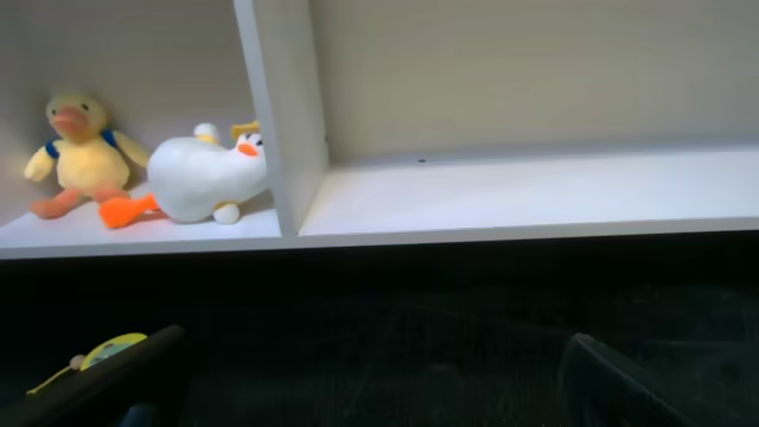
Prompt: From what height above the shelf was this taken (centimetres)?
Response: About 16.3 centimeters.

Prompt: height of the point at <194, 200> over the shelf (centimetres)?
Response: About 2.7 centimeters.

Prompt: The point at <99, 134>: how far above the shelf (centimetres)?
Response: About 6.1 centimeters.

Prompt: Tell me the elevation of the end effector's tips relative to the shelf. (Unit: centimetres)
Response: About 8.8 centimeters.

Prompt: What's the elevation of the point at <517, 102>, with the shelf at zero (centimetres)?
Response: About 5.2 centimeters.

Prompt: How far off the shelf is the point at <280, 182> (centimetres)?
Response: About 4.6 centimeters.

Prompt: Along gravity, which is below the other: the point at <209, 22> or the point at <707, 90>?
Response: The point at <707, 90>.

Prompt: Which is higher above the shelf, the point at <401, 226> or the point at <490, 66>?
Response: The point at <490, 66>.

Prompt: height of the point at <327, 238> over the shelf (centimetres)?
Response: About 0.0 centimeters.

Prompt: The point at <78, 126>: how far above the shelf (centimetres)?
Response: About 7.8 centimeters.

